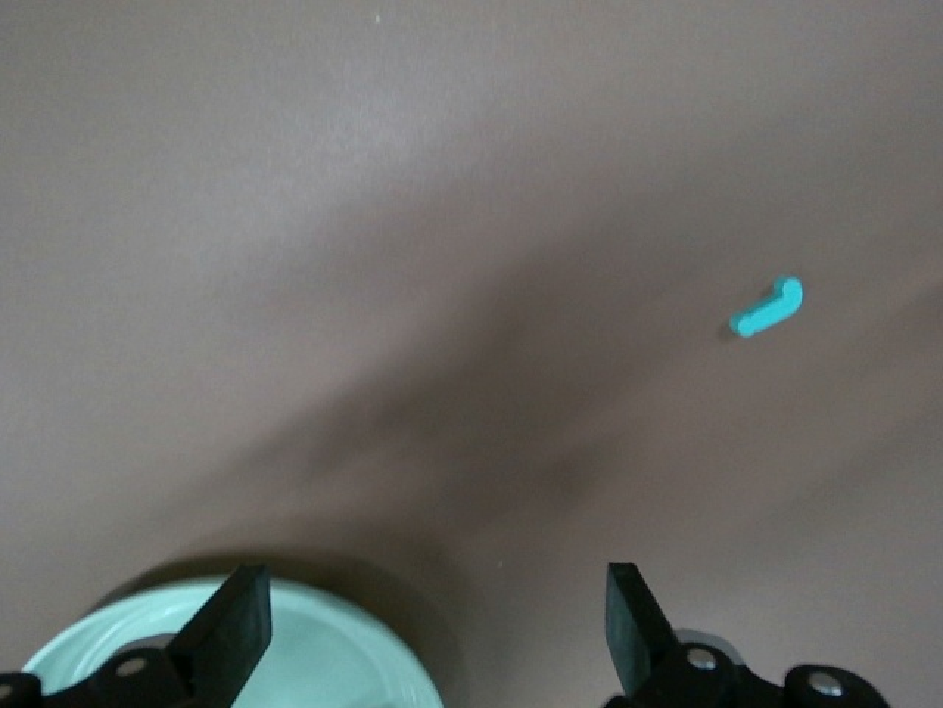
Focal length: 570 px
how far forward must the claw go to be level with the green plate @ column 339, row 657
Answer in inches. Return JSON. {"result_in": 3.8}
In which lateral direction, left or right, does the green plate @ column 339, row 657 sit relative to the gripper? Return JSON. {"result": "left"}
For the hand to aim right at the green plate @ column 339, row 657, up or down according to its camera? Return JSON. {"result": "down"}
